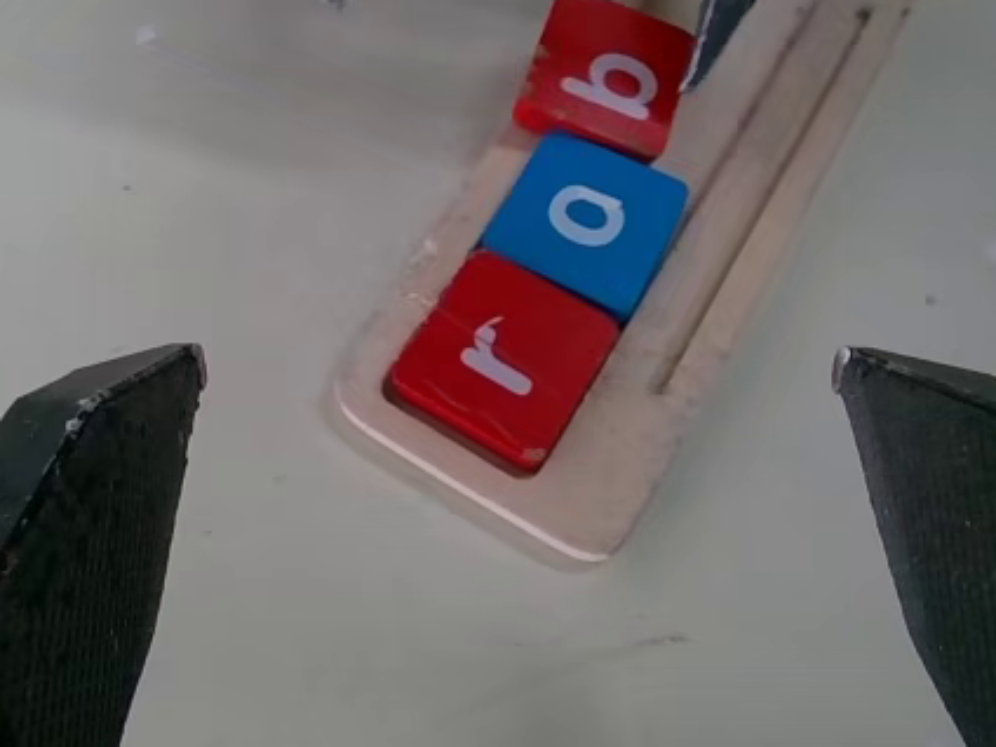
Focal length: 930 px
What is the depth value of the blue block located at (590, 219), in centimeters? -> 17.7 cm from the camera.
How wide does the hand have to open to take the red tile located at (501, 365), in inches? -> Something like 1.2 in.
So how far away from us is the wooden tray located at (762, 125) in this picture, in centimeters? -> 19.3 cm.
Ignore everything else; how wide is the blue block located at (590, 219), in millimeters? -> Approximately 31 mm.
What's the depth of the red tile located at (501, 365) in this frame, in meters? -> The depth is 0.165 m.
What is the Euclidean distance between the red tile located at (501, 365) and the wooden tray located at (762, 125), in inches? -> The distance is about 3.1 in.
